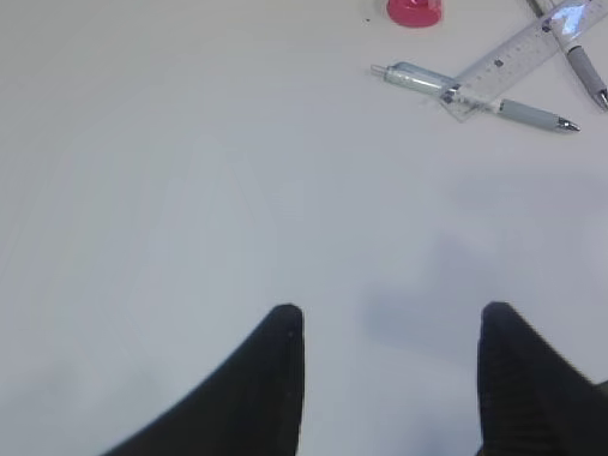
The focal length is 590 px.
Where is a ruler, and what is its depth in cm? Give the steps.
Pixel: (517, 57)
Edge pixels: (511, 38), (534, 69)
Size in the image = √((534 − 511)² + (69 − 38)²) = 39 px
Physical size ≈ 2.9 cm
Distance = focal length × physical size / size in the image = 590 × 2.9 / 39 = 43.9 cm
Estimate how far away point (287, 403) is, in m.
0.102
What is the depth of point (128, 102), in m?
0.400
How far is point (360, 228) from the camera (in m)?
0.368
